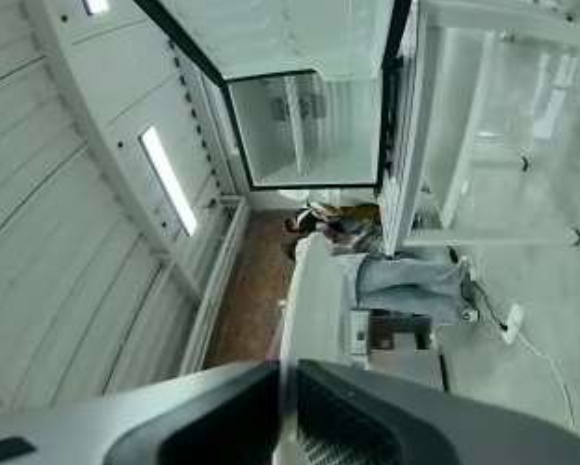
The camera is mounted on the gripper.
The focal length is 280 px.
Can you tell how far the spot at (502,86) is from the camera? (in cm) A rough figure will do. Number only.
125
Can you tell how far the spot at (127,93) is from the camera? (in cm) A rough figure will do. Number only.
235
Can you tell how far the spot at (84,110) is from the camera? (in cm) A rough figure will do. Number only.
174
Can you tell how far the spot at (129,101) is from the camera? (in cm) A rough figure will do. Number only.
239
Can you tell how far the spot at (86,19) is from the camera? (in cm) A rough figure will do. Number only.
169
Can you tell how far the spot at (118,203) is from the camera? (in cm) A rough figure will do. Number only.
236
